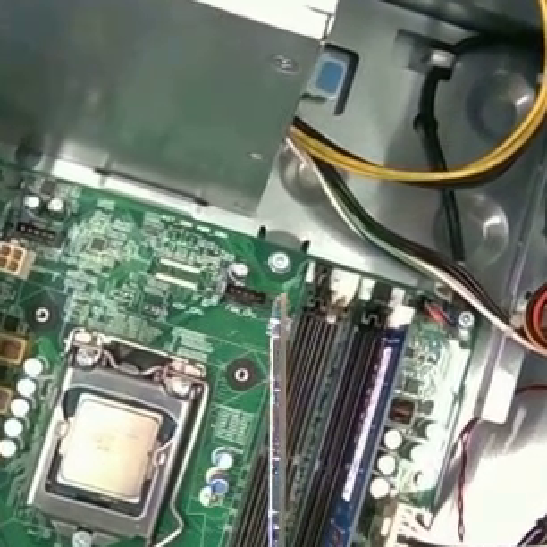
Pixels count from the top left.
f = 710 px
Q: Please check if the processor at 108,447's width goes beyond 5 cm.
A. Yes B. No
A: B. No
